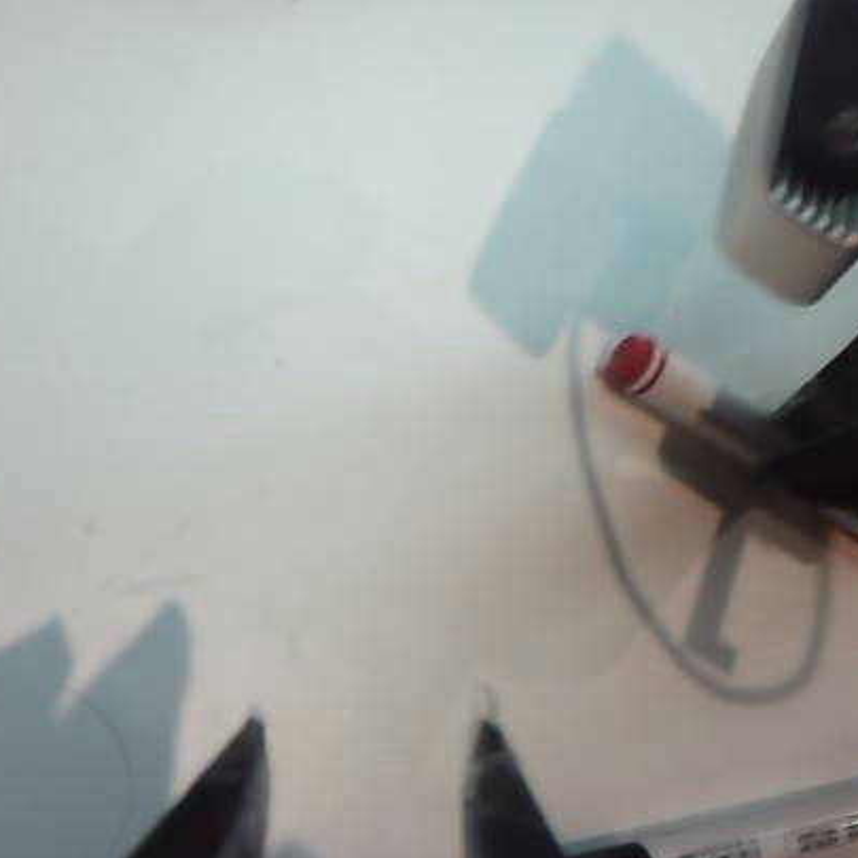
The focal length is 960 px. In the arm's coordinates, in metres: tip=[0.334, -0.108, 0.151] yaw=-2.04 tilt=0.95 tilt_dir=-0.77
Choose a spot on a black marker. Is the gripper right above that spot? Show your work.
Black marker: pixel (806, 818)
Where the gripper would land: (185, 754)
Offset right in the picture ≈ 0.154 m
Offset up in the picture ≈ -0.012 m
Picture right, in the arm's axes = (cos(yaw), sin(yaw)) = (cos(-2.04), sin(-2.04)) = (-0.452, -0.892)
Picture up, in the arm's axes = (-sin(yaw), cos(yaw)) = (0.892, -0.452)
Move = offset right × picture right + offset up × picture up = 0.154 × (-0.452, -0.892) + (-0.012) × (0.892, -0.452) = (-0.080, -0.132) m
New position = tip + move = (0.334, -0.108) + (-0.080, -0.132) = (0.254, -0.240) m
Length of the move = √((-0.080)² + (-0.132)²) = 0.154 m
Lined up (within 0.02 m)? 0.154 ≥ 0.02, so no
